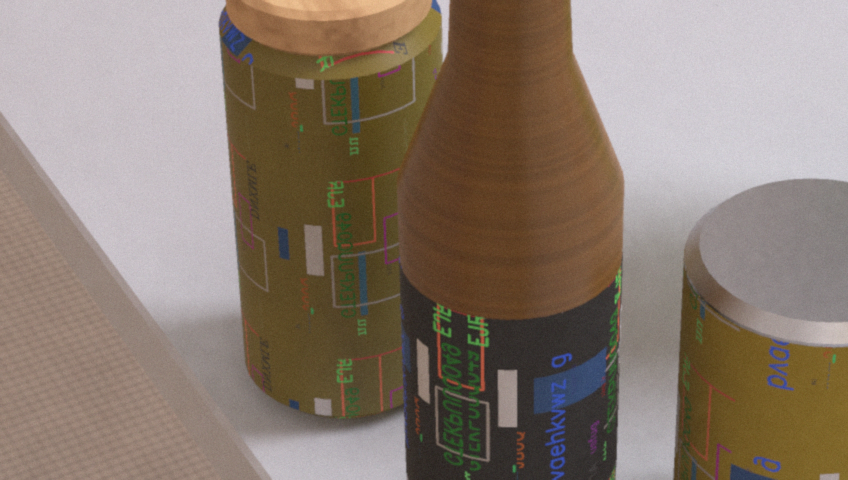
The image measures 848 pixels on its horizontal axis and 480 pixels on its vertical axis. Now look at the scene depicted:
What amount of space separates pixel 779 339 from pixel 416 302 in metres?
0.10

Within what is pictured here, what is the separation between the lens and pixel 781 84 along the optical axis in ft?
3.19

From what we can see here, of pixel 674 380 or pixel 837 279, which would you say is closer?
pixel 837 279

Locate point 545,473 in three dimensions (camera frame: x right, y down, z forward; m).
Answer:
(0.033, 0.063, 0.705)

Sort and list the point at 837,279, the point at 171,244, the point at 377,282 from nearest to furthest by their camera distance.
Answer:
the point at 837,279 → the point at 377,282 → the point at 171,244

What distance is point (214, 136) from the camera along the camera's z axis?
951mm

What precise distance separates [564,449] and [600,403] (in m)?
0.02

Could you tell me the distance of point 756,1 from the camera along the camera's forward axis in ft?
3.35

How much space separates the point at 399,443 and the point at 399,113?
0.12 meters

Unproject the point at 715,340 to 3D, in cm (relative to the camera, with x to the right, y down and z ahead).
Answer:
(7.8, 2.7, 69.4)

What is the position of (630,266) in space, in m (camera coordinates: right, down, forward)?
(0.070, 0.009, 0.882)

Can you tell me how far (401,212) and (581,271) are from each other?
0.163 ft

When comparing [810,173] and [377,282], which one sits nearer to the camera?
[377,282]

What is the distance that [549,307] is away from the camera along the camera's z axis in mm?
672

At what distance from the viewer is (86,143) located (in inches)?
37.37

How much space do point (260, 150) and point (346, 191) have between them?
0.03 m

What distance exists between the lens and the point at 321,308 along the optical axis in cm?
78.7

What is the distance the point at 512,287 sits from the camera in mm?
666

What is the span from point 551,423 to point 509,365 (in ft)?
0.08

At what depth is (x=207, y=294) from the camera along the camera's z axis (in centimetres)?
87.4

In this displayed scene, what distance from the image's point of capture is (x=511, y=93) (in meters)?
0.65

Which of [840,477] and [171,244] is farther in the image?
[171,244]

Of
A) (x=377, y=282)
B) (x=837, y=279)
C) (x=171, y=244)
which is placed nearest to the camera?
(x=837, y=279)
